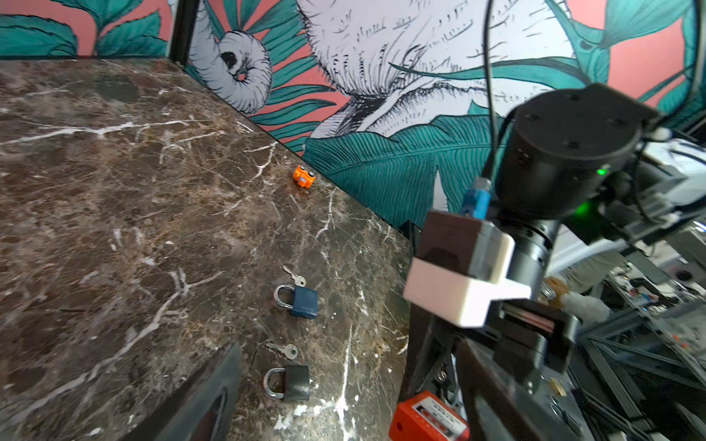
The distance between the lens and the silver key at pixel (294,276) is 371 millimeters.
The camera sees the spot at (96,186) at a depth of 295 millimeters.
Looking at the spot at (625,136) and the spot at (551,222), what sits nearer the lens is the spot at (625,136).
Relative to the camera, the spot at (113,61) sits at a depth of 453 millimeters.
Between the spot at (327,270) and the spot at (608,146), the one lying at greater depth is the spot at (327,270).
